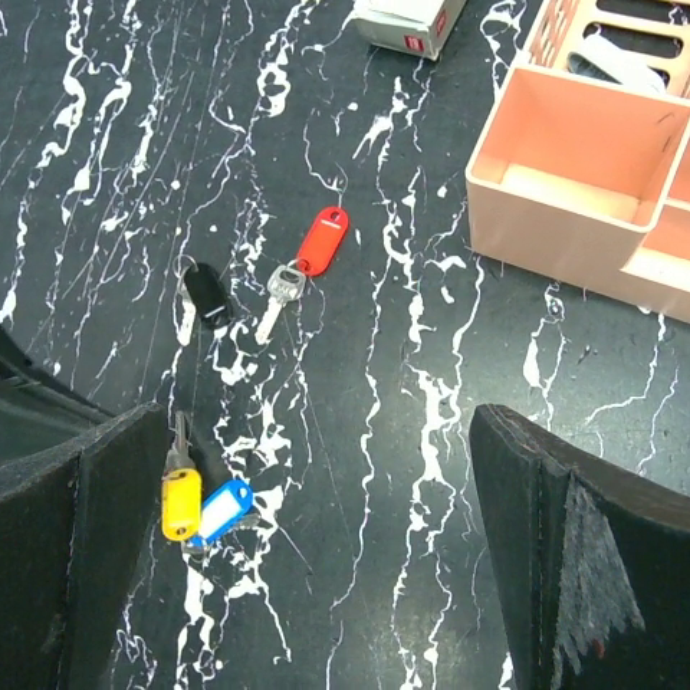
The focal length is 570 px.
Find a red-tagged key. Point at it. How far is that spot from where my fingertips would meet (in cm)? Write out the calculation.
Where the fingertips would meet: at (318, 414), depth ≈ 14.9 cm
Red-tagged key: at (329, 226), depth ≈ 36.2 cm
Ahead = object depth - fingertip depth = 36.2 - 14.9 = 21.3 cm
Right of the fingertips ≈ -0.4 cm
Down from the fingertips ≈ -9.6 cm
Distance = √(ahead² + right² + down²) = √(21.3² + (-0.4)² + (-9.6)²) = 23.4 cm
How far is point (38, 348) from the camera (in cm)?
39.9
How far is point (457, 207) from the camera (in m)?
0.349
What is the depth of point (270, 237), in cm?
37.4
